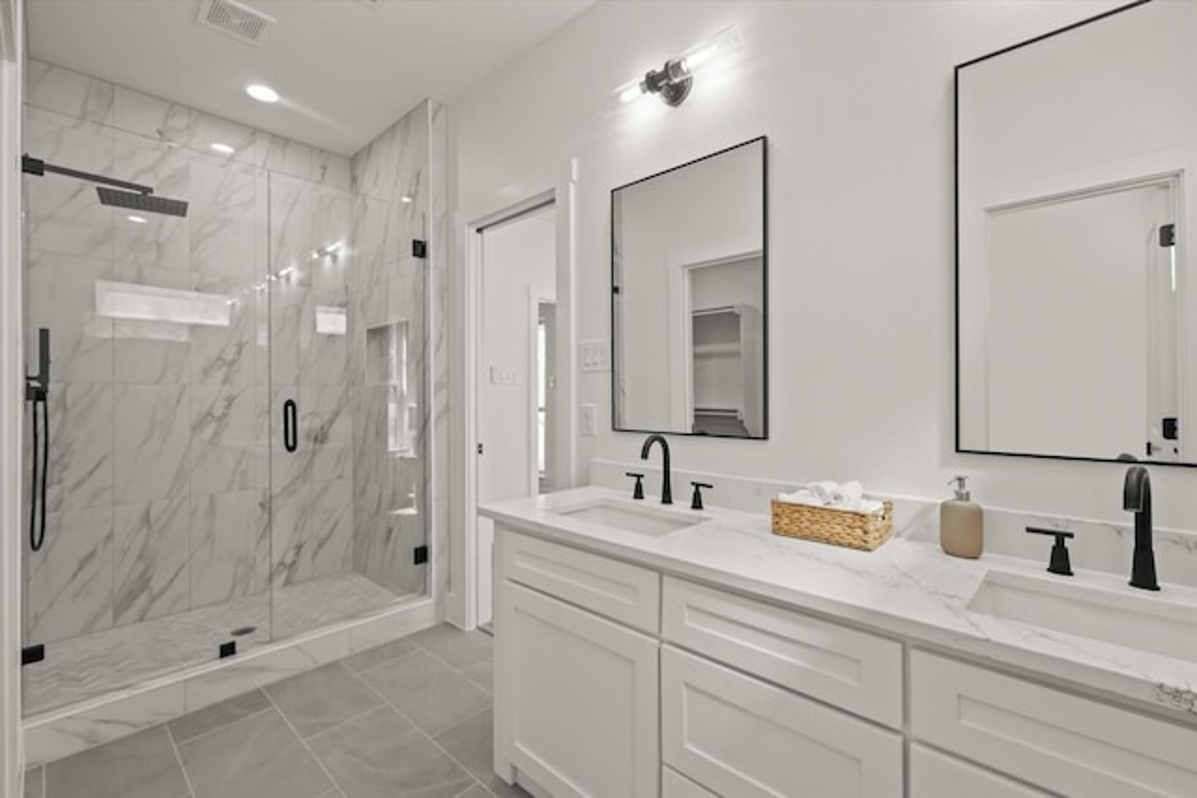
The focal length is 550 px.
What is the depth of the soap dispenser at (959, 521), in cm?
123.9
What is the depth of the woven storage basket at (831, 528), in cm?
133.9
